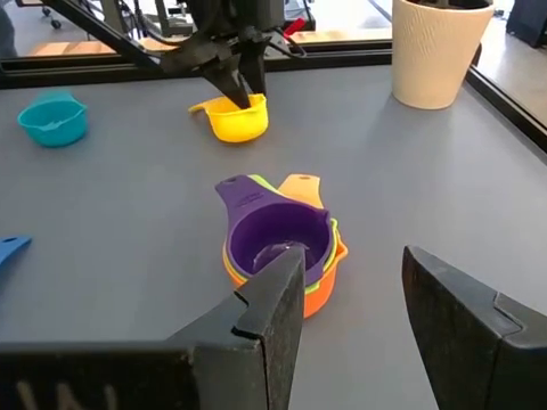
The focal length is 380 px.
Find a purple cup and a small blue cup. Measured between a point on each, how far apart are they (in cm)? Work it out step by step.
Purple cup: pixel (275, 223), depth ≈ 29.5 cm
Small blue cup: pixel (51, 120), depth ≈ 47.2 cm
Difference across the image ≈ 33.3 cm
Depth difference = 47.2 - 29.5 = 17.7 cm
Straight-line distance = sqrt(difference across the image^2 + depth difference^2) = sqrt(33.3^2 + 17.7^2) = 37.7 cm
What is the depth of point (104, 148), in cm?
45.7
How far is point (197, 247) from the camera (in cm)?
34.3
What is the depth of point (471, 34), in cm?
48.6
